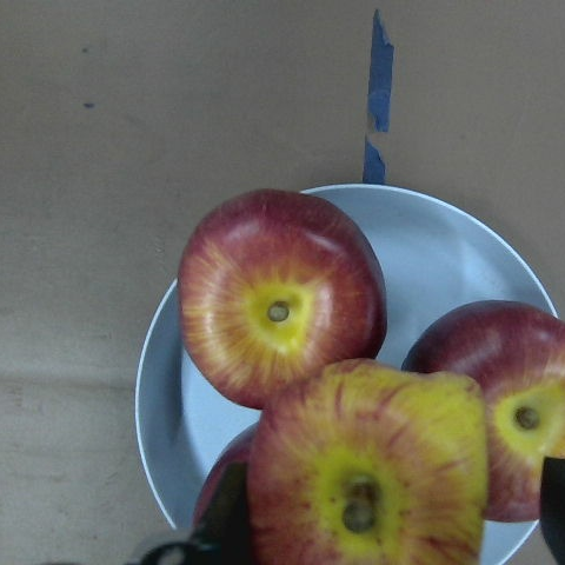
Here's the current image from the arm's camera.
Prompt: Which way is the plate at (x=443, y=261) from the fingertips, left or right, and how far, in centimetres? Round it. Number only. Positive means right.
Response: 3

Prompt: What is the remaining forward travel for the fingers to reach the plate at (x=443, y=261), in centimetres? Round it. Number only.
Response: 10

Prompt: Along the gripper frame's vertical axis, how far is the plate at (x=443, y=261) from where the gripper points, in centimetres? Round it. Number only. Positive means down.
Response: -6

